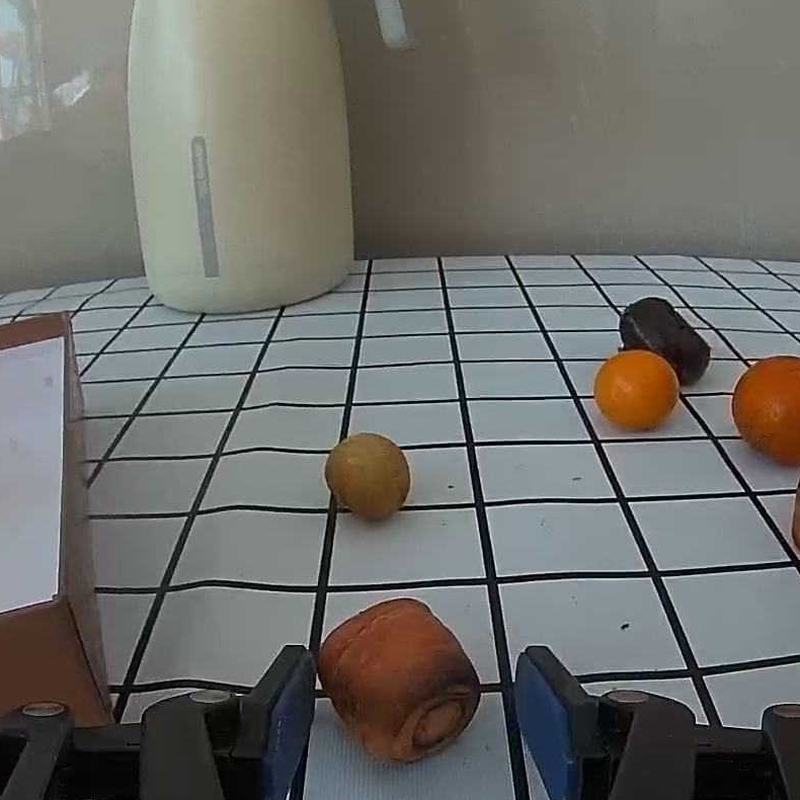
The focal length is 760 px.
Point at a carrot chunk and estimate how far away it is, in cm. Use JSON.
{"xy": [400, 680], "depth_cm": 14.1}
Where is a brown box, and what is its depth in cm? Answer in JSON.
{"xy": [66, 441], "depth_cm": 19.8}
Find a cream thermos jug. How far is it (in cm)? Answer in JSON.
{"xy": [238, 106], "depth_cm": 36.4}
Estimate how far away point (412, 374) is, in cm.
33.6
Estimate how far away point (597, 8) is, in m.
0.450
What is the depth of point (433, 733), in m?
0.148
